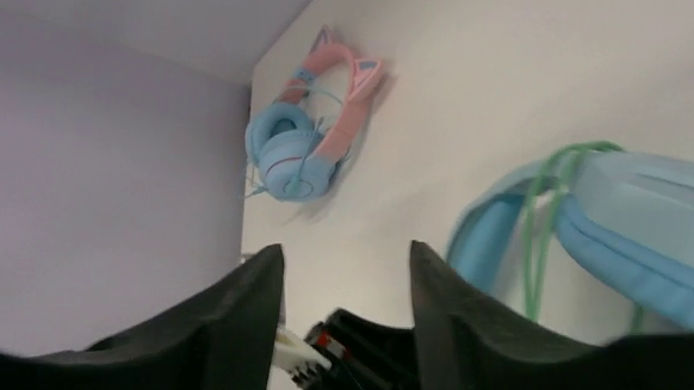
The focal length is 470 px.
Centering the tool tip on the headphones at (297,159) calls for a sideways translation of 6.1 centimeters to the left.
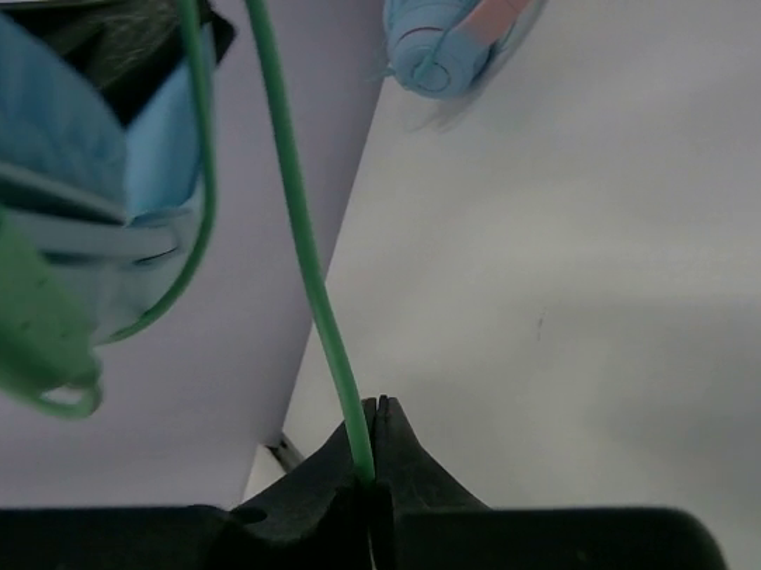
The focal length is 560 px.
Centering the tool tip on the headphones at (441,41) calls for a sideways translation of 4.0 centimeters to the right.
